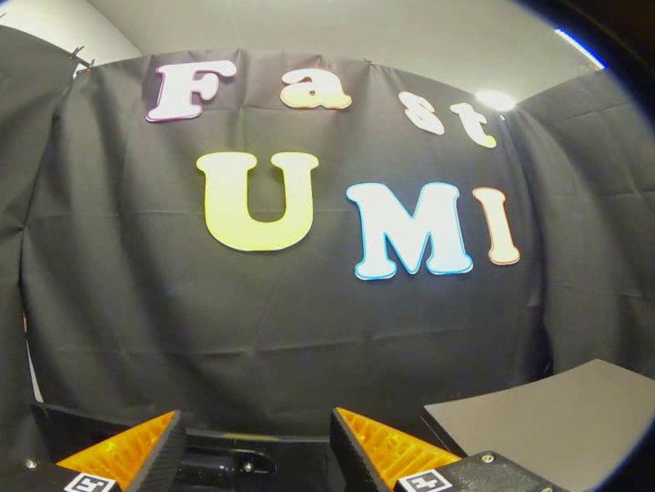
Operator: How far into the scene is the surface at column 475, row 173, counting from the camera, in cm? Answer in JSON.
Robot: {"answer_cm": 95}
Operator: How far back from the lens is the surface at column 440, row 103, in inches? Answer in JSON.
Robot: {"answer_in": 41}
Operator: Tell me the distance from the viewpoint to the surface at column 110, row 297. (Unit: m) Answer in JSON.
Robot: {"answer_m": 0.54}
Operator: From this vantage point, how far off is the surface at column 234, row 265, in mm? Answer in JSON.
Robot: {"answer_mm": 695}
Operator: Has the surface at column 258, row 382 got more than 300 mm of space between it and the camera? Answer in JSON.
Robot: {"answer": true}
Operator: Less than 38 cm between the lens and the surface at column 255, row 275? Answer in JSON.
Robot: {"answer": false}
